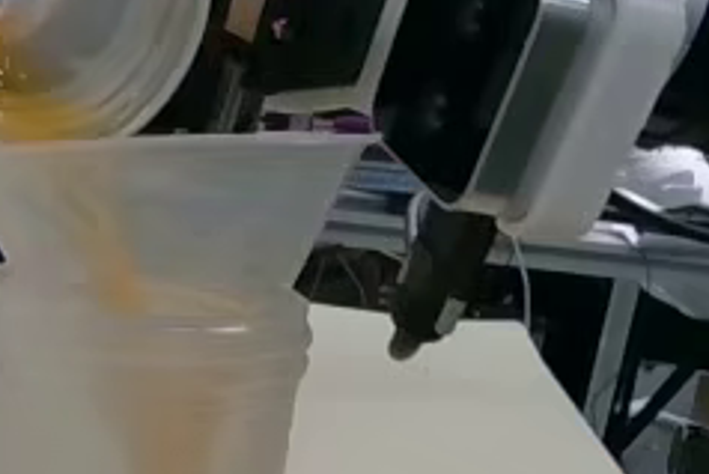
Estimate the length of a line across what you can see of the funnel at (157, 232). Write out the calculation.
Real size ≈ 1.9 cm
Opposite edges: (152, 139), (162, 305)
Size in the image = √((162 − 152)² + (305 − 139)²) = 166 px
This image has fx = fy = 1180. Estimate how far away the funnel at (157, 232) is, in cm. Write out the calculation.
Depth = focal length × real size / size in the image = 1180 × 1.9 / 166 = 13.5 cm
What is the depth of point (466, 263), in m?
0.22
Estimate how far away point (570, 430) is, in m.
0.52
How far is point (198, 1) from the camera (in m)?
0.15
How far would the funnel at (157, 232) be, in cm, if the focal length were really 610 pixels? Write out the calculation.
Depth = focal length × real size / size in the image = 610 × 1.9 / 166 = 7.0 cm
